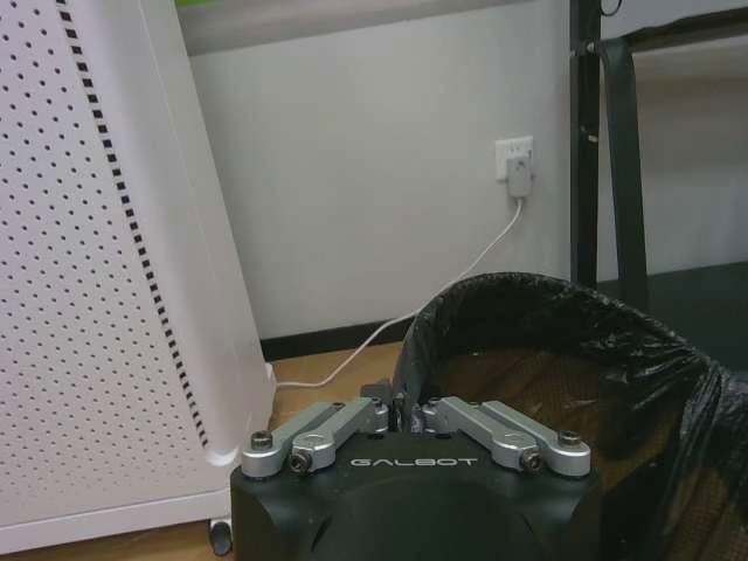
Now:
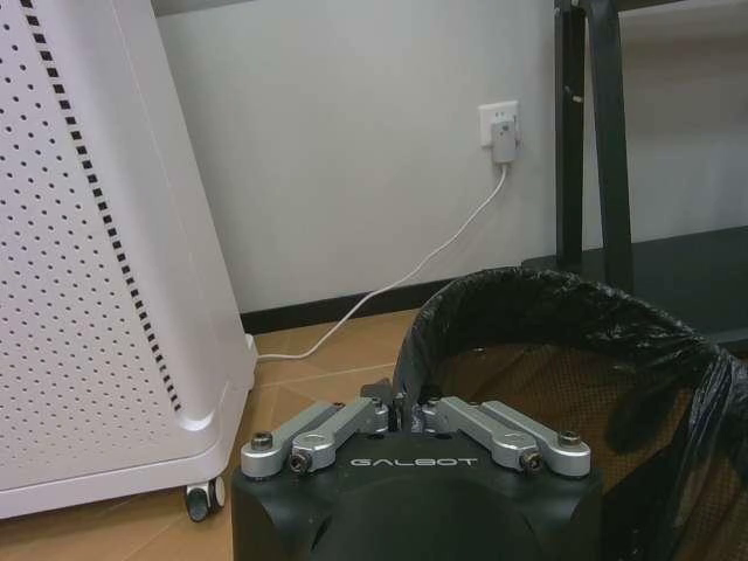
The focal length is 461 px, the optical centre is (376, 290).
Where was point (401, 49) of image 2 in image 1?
[420, 88]
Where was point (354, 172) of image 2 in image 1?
[373, 204]
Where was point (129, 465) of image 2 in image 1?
[155, 498]
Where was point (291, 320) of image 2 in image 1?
[308, 348]
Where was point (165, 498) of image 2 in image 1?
[187, 530]
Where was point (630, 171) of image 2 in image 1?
[644, 205]
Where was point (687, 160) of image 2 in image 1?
[701, 195]
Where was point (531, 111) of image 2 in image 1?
[546, 147]
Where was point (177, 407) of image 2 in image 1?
[204, 442]
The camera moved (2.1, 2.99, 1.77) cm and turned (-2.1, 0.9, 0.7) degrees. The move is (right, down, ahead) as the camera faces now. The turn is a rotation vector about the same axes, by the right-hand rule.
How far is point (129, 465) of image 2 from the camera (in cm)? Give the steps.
In image 1: (155, 498)
Lens distortion: small
With the camera's turn undone = (155, 498) rotated by (2.1, -0.9, -0.7) degrees = (152, 482)
Parallax in x = 152 - 129 = 23 px
Pixels from centre = 152 - 376 = -224 px
Depth = (focal length * move right - pixels from centre * move ahead) / parallax = (461 * 2.1 - (-224) * 1.77) / 23 = (968.1 - (-396.48)) / 23 = 1364.58 / 23 = 59.3 cm
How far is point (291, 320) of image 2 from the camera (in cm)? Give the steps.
In image 1: (308, 348)
Lens distortion: small
With the camera's turn undone = (308, 348) rotated by (2.1, -0.9, -0.7) degrees = (301, 332)
Parallax in y = 332 - 320 = 12 px
Pixels from centre = 332 - 290 = 42 px
Depth = (focal length * move down - pixels from centre * move ahead) / parallax = (461 * 2.99 - 42 * 1.77) / 12 = (1378.39 - 74.34) / 12 = 1304.05 / 12 = 108.7 cm
